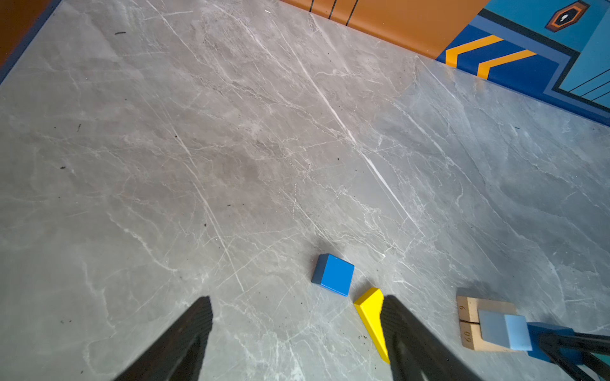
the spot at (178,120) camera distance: 25.0 centimeters
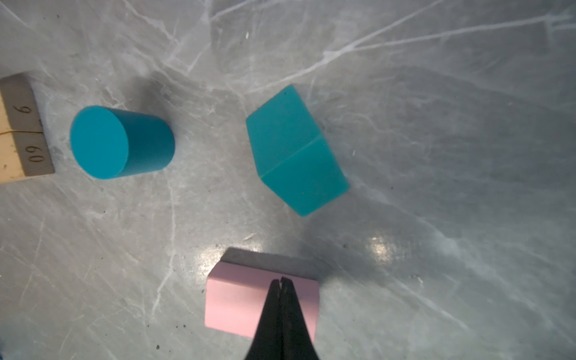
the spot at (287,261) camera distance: 11.5 centimeters
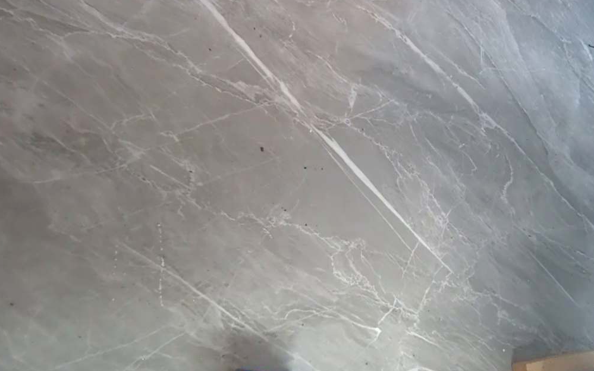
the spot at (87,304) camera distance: 21.4 centimeters
